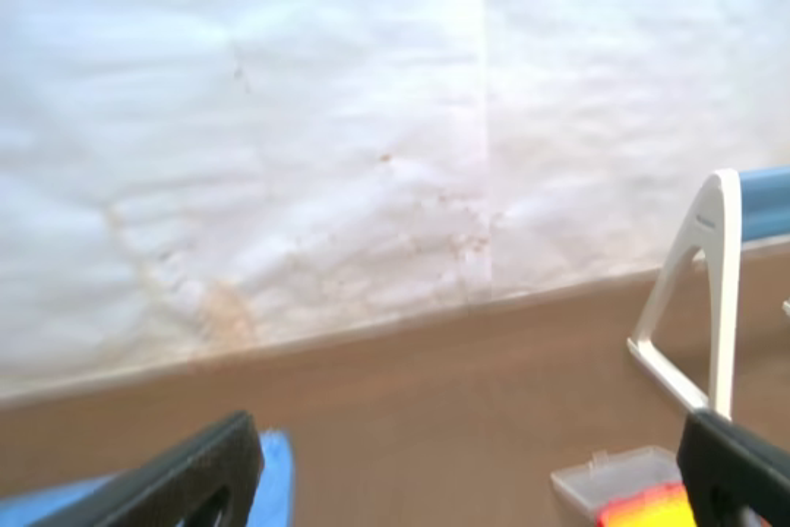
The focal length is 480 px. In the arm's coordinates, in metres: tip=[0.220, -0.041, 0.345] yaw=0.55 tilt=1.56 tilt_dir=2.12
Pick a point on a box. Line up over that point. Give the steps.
Box: at (644, 499)
Spot straight below the gripper: below the image
Error right in the image ≈ 0.139 m
Error up in the image ≈ 0.200 m
Image right, in the arm's axes = (cos(yaw), sin(yaw)) = (cos(0.55), sin(0.55)) = (0.853, 0.523)
Image up, in the arm's axes = (-sin(yaw), cos(yaw)) = (-0.523, 0.853)
Move = error right × image right + error up × image up = 0.139 × (0.853, 0.523) + 0.200 × (-0.523, 0.853) = (0.014, 0.243) m
Goal = tip + move = (0.220, -0.041) + (0.014, 0.243) = (0.234, 0.202) m
Distance to move = √(0.014² + 0.243²) = 0.243 m
Lined up before the move (within 0.02 m)? 0.243 ≥ 0.02, so no
